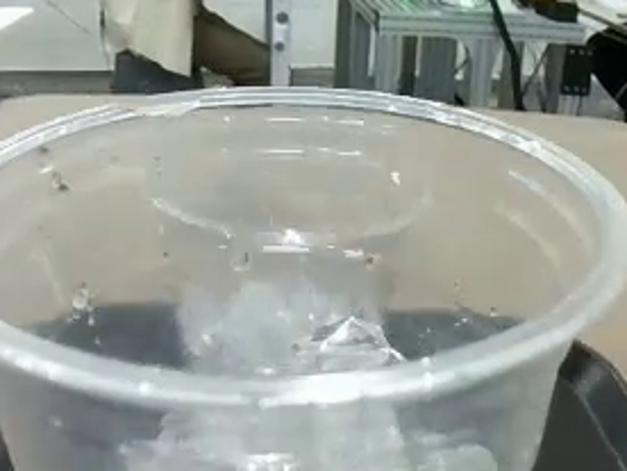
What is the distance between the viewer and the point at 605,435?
31.4cm

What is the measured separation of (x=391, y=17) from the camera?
2.118 metres

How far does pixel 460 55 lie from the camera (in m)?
2.527

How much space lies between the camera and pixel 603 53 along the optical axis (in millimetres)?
2773
